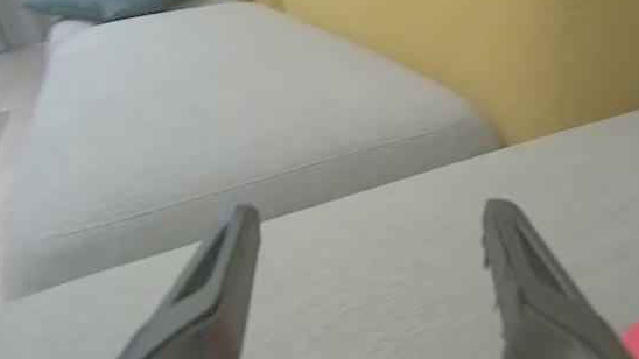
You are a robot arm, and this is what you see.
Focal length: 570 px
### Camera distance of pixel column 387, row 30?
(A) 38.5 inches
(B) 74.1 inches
A

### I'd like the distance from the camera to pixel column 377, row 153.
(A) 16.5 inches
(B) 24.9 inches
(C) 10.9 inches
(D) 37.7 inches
B

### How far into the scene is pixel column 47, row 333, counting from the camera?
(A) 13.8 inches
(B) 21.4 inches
A

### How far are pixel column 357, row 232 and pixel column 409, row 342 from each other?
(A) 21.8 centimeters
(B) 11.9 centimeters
B

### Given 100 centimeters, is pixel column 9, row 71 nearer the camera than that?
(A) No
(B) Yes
A

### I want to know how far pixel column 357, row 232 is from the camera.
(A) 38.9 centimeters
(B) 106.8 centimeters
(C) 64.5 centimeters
A

